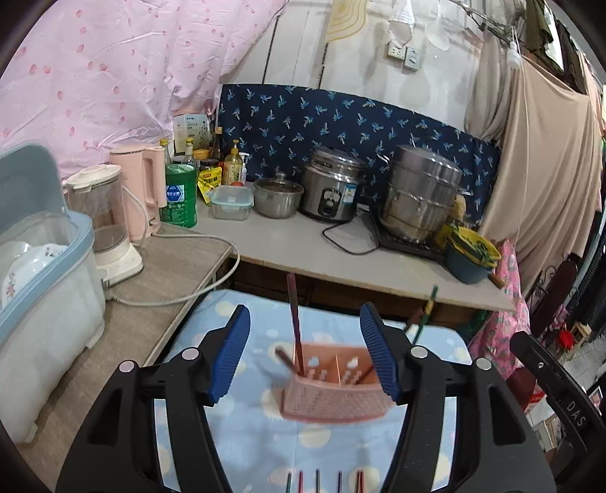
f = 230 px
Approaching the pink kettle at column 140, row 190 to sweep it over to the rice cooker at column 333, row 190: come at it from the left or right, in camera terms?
left
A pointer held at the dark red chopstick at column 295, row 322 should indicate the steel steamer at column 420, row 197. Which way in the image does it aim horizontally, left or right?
right
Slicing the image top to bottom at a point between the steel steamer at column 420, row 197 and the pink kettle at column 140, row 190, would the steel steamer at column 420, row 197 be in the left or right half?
right
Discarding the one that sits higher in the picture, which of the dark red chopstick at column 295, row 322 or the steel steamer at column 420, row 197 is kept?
the dark red chopstick
